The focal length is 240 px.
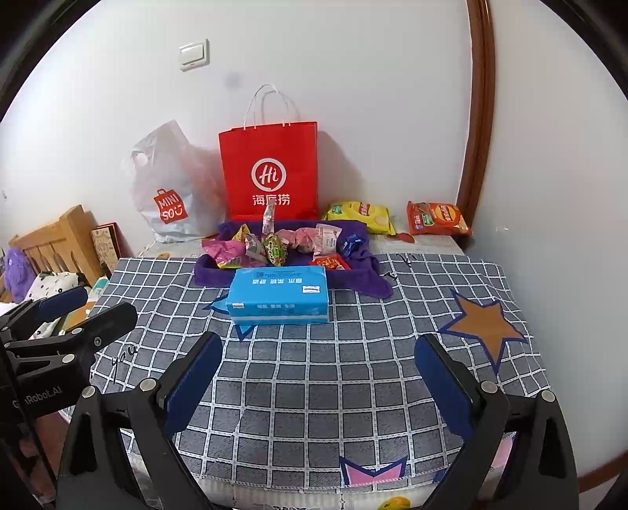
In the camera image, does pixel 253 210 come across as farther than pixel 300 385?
Yes

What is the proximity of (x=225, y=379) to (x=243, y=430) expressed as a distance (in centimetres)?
7.6

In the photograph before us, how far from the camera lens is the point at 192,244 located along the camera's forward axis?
584 millimetres

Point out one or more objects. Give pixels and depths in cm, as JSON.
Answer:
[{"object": "grey checked cloth", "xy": [334, 392], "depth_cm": 27.9}, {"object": "orange chip bag", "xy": [438, 218], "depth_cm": 61.9}, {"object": "blue tissue pack", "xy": [278, 294], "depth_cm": 35.4}, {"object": "yellow chip bag", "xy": [361, 216], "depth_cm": 61.4}, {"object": "purple cloth", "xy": [364, 286], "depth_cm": 42.9}, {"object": "red paper bag", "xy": [271, 172], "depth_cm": 53.2}]

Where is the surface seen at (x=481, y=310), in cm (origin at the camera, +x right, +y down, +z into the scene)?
(31.0, 8.3, 38.1)

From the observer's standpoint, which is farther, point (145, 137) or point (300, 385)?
point (145, 137)

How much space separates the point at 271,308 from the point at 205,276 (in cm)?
17.9

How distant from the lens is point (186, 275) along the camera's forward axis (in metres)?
0.47

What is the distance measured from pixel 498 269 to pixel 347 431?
1.721ft

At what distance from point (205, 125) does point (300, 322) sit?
578 mm

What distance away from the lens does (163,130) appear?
0.40m

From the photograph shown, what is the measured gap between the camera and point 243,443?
222 mm

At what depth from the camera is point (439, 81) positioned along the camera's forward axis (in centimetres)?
45.9

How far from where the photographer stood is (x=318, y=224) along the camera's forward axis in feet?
1.60

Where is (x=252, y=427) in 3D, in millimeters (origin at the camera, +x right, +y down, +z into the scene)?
(-81, 197, 240)

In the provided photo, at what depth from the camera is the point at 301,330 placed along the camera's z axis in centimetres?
36.8

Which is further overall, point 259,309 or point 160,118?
point 160,118

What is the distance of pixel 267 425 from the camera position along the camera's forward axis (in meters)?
0.24
